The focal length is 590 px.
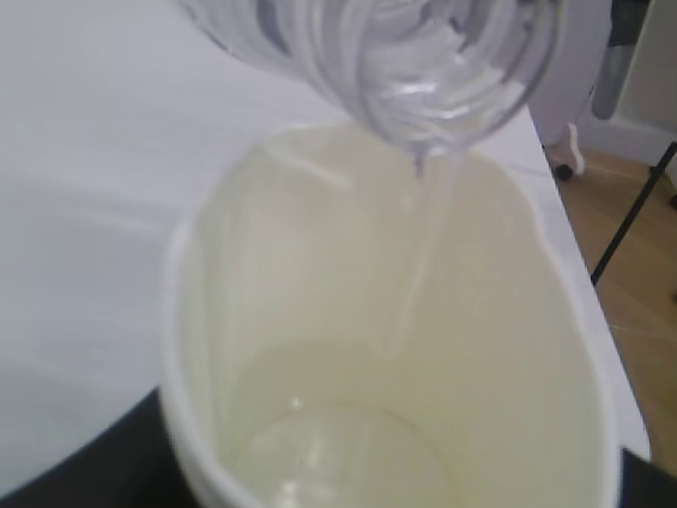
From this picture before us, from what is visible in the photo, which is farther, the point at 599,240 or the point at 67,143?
the point at 599,240

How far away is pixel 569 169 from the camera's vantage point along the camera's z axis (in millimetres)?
2006

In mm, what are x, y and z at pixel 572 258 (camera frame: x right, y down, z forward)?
(129, 2, 329)

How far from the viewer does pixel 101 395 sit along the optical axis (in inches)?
7.99

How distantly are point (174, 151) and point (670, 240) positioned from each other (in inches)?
71.05

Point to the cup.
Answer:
(530, 364)

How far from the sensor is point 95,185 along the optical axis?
288 millimetres

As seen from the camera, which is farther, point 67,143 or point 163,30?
point 163,30

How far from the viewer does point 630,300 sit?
1509 millimetres

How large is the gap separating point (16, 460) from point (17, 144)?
17.9 centimetres

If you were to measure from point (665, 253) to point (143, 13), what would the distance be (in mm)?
1668

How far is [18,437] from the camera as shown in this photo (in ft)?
0.610

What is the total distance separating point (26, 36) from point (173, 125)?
5.32 inches

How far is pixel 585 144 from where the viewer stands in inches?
80.95

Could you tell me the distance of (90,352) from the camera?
0.215 m

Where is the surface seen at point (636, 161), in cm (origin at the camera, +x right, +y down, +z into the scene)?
(105.3, -32.9, 209.0)

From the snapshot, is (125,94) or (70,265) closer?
(70,265)

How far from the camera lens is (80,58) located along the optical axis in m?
0.381

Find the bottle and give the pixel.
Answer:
(434, 40)
